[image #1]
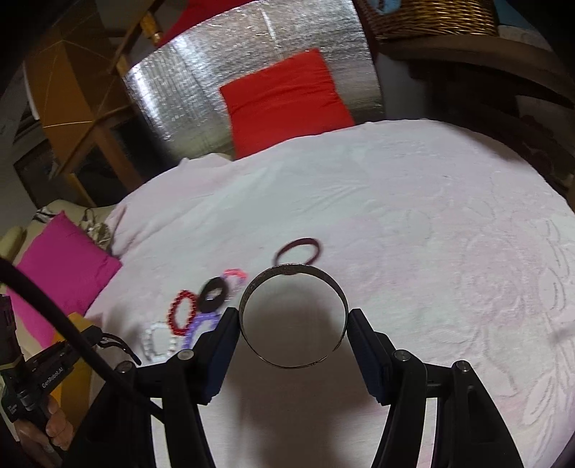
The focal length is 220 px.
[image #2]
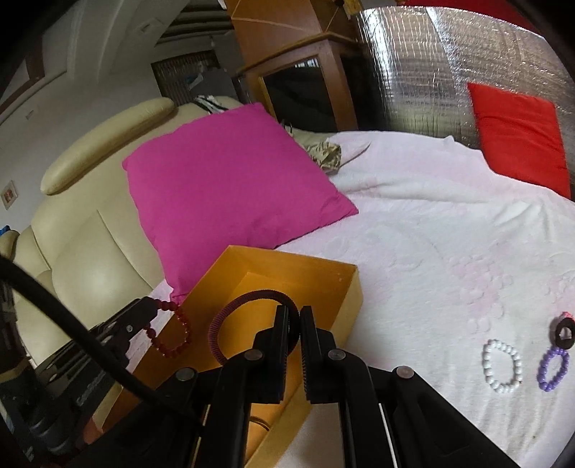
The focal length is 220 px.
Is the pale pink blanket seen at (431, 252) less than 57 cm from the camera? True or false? true
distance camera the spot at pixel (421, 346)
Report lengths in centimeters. 19
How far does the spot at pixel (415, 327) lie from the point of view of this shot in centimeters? 21
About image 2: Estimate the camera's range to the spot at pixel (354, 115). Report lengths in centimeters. 68
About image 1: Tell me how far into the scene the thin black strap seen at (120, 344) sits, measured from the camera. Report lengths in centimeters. 26
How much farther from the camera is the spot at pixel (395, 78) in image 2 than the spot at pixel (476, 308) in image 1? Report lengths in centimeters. 46
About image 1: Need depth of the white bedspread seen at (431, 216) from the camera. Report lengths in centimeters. 23
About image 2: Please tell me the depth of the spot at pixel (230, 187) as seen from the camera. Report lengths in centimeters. 35
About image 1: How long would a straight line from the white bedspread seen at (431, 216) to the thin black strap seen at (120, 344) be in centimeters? 49
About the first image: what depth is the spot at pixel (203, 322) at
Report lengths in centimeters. 24
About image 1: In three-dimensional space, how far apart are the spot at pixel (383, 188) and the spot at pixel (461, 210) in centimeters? 12
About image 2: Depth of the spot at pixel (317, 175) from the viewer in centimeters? 41
